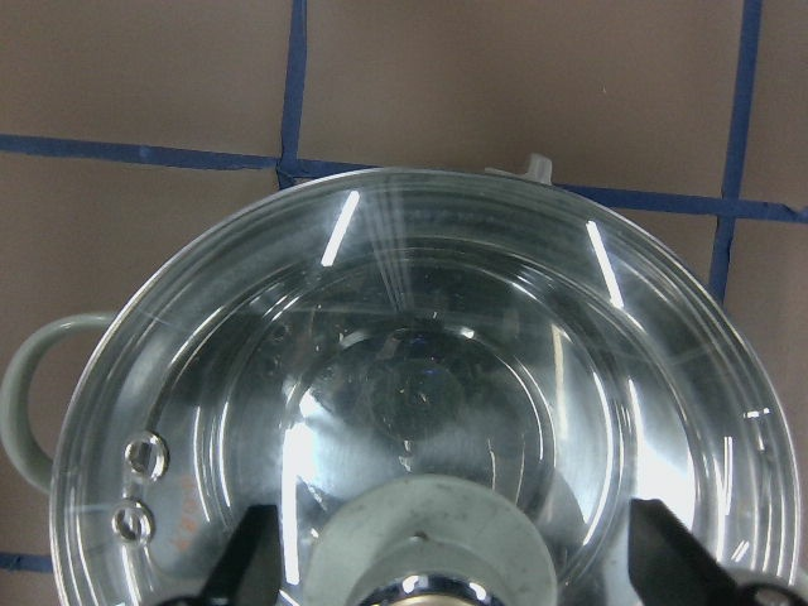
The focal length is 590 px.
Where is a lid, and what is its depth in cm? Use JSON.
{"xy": [376, 327], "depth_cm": 24.0}
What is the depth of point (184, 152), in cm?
31.4
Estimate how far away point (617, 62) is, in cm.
30.9
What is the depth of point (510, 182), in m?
0.187
